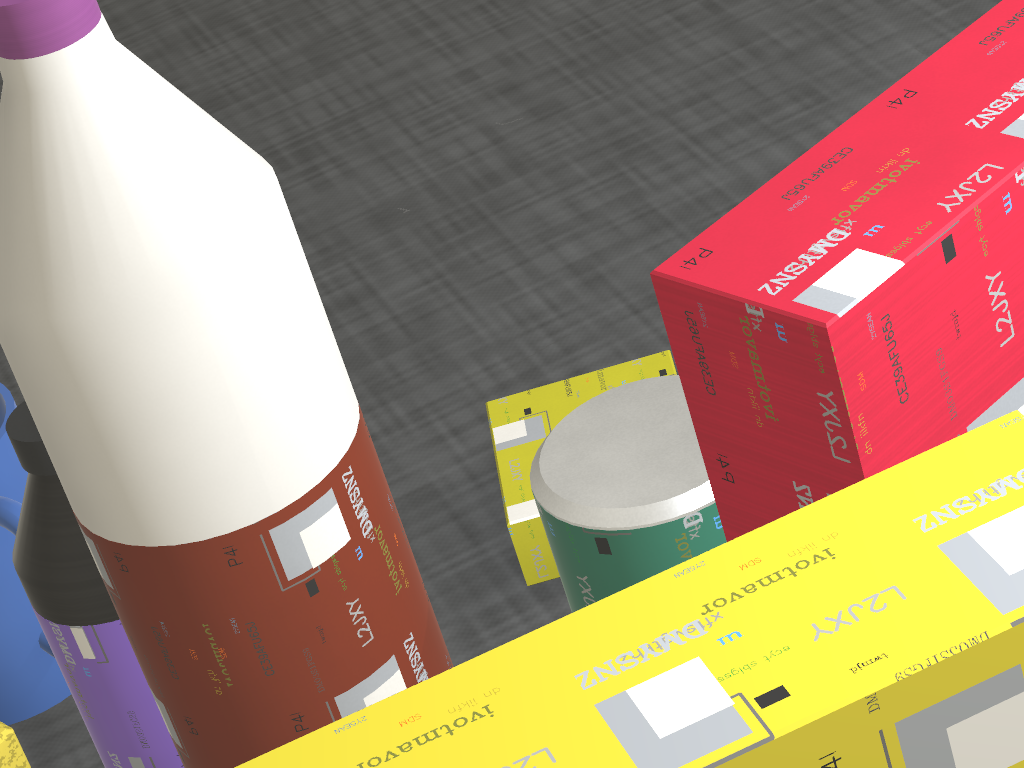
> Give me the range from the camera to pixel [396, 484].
43.4 inches.
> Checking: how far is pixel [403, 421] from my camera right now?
44.8 inches.
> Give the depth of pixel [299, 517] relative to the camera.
32.6 inches.
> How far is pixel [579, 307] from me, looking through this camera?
46.1 inches.
